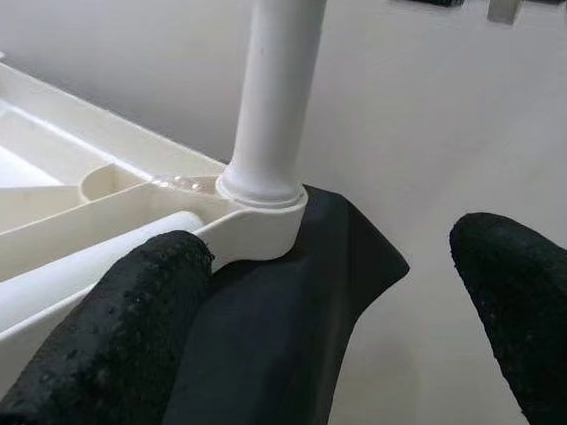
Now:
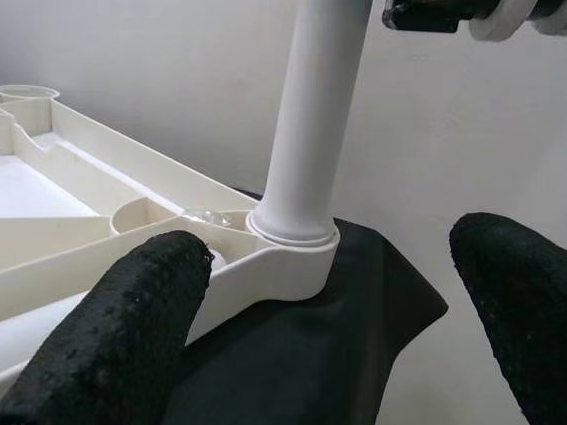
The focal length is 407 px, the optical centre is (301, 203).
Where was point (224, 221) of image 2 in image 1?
[194, 186]
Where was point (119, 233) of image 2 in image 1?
[89, 201]
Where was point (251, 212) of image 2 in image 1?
[220, 176]
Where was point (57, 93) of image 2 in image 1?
[1, 54]
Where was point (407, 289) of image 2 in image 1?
[371, 246]
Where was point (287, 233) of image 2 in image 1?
[256, 195]
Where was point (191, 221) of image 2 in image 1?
[161, 187]
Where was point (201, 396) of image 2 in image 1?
[181, 351]
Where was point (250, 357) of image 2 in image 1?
[225, 314]
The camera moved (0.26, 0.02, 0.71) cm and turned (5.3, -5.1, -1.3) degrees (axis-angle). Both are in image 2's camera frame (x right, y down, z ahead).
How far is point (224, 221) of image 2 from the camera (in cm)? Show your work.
Match in image 1: (194, 186)
Lens distortion: small
With the camera's turn undone = (194, 186) rotated by (-5.3, 5.1, 1.3) degrees = (232, 222)
Shift in x = 232 − 224 = 8 px, too small to triangulate
Depth ≈ 23.2 cm
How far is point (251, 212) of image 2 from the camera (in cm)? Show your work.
Match in image 1: (220, 176)
Lens distortion: small
With the camera's turn undone = (220, 176) rotated by (-5.3, 5.1, 1.3) degrees = (257, 212)
Shift in x = 257 − 251 = 6 px, too small to triangulate
Depth ≈ 23.9 cm
